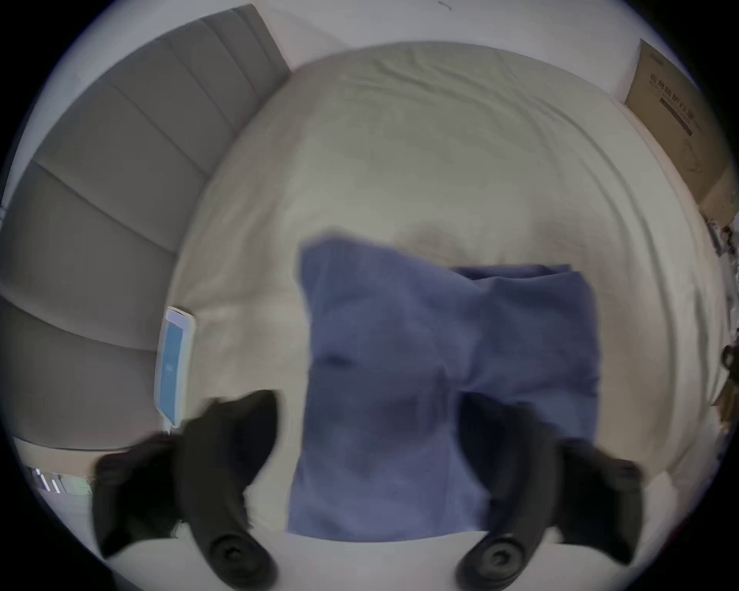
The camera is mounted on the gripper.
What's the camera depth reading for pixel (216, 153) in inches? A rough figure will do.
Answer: 12 in
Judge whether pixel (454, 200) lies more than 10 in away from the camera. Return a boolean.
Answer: False
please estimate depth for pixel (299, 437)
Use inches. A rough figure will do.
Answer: 6 in
